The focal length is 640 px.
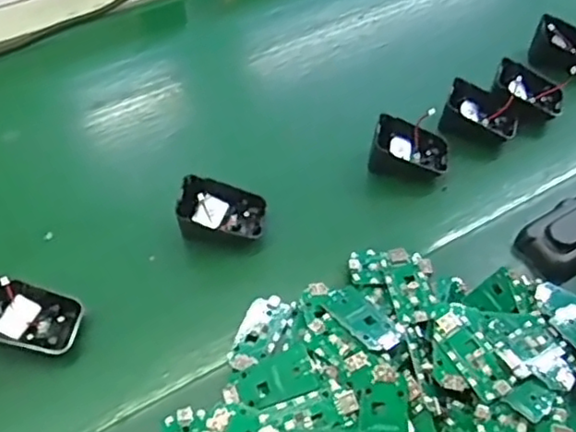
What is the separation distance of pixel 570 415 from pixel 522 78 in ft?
1.00

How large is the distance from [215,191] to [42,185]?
5.86 inches

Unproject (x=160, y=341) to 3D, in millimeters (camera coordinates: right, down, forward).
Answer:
(-95, 93, 482)

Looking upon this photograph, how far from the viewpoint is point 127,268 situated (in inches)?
20.05

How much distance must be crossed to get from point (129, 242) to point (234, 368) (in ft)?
0.46

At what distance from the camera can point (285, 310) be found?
18.86 inches

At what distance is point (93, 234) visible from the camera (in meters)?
0.52

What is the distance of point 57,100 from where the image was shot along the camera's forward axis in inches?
23.63

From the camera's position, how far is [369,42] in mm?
669

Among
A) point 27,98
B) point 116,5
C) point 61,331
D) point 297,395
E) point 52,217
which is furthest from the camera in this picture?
point 116,5

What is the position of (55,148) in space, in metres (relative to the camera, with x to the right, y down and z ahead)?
(-0.200, -0.059, 0.564)

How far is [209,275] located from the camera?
510 millimetres

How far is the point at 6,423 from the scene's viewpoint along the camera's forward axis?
446mm

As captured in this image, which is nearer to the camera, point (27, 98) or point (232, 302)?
point (232, 302)

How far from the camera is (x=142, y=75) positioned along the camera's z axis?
0.63 meters

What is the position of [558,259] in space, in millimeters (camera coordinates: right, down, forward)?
(212, 34, 496)

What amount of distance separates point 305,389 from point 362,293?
0.307 ft

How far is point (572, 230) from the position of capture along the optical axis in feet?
1.64

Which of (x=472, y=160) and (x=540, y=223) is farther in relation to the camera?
(x=472, y=160)

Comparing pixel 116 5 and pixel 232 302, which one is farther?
pixel 116 5

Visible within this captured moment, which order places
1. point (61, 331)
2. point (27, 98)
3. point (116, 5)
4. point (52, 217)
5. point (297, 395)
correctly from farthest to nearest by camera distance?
1. point (116, 5)
2. point (27, 98)
3. point (52, 217)
4. point (61, 331)
5. point (297, 395)

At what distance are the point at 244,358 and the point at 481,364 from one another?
16.4cm

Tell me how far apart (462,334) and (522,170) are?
0.21 metres
